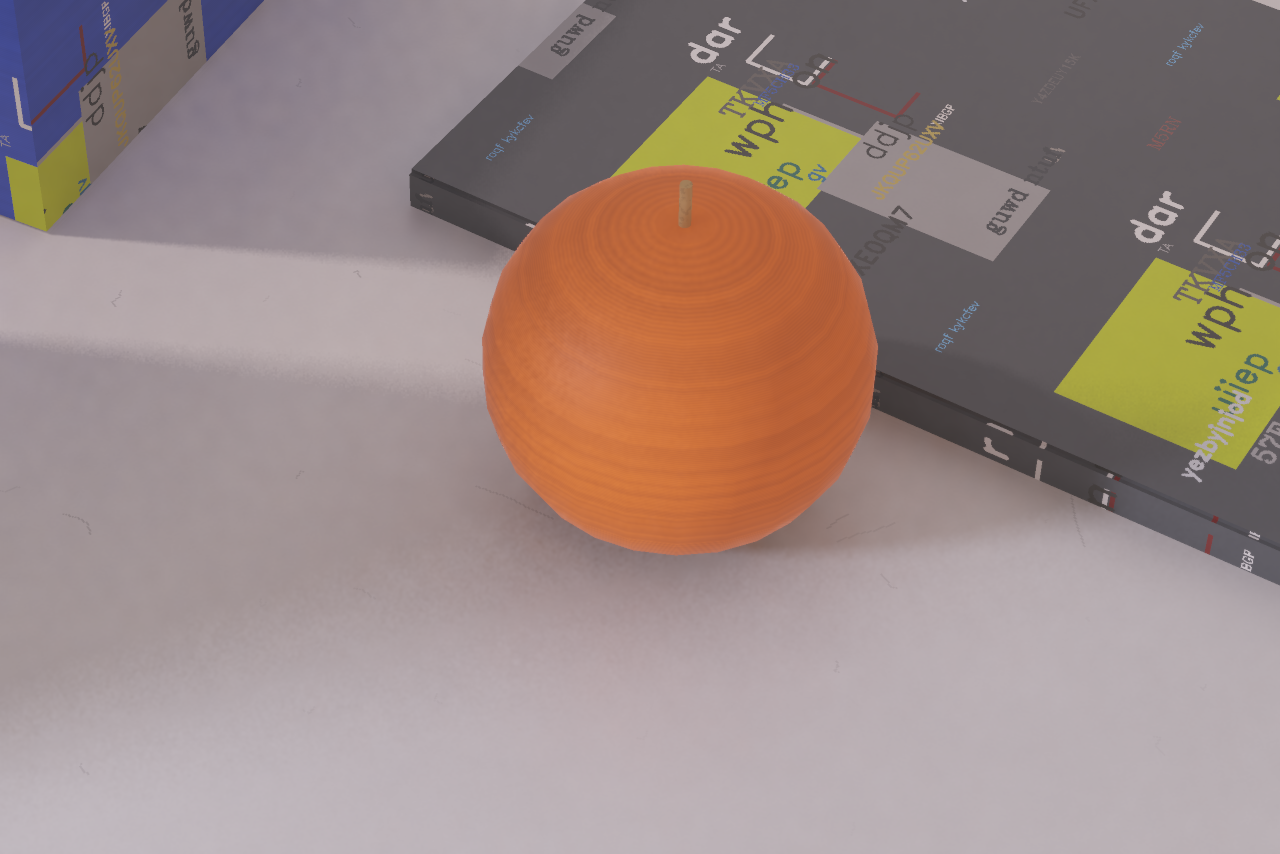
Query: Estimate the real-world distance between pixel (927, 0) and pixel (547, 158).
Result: 0.108 meters.
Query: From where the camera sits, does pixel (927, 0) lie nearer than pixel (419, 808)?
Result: No.
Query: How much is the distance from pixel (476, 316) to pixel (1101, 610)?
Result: 0.155 meters.
